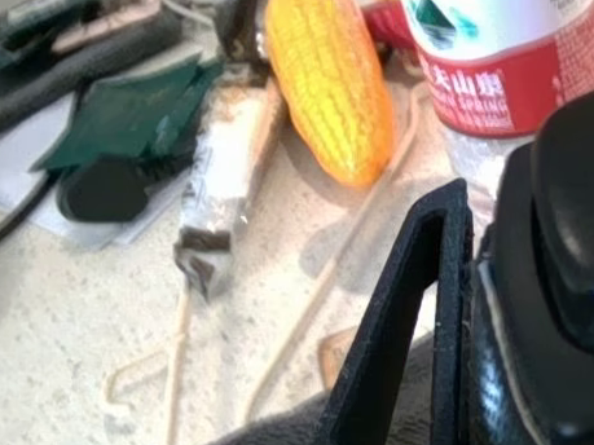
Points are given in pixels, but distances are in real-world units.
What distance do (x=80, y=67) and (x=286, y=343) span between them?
0.295 m

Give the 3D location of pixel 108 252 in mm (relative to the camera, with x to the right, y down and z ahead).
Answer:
(-85, 15, 418)

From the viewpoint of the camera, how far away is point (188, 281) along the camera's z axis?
37.0cm

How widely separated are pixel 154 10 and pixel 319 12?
0.188 m

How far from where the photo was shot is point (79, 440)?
33.3 centimetres

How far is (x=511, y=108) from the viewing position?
26.1 centimetres

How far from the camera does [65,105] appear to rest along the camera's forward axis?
0.543m

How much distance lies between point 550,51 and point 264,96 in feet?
0.642

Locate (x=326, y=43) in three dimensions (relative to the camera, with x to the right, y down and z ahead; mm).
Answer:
(16, -84, 403)

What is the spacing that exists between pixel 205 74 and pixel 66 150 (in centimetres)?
8.2

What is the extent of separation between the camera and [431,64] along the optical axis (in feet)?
0.880

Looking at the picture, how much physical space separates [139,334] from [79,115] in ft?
0.594

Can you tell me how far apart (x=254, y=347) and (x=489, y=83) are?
0.463 ft

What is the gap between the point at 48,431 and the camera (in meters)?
0.343

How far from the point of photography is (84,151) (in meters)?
0.463

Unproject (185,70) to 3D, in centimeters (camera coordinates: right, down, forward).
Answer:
(-5.6, -8.1, 47.7)

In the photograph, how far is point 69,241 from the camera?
1.429 ft

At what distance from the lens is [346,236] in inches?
14.14
